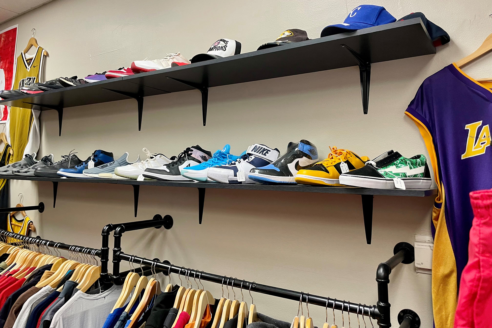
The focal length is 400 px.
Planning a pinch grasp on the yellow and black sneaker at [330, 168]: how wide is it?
Around 12 cm
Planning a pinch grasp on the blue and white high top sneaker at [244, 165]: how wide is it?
Around 10 cm
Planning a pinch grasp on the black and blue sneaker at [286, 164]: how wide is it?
Around 10 cm
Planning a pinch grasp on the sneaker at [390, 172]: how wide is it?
Around 11 cm
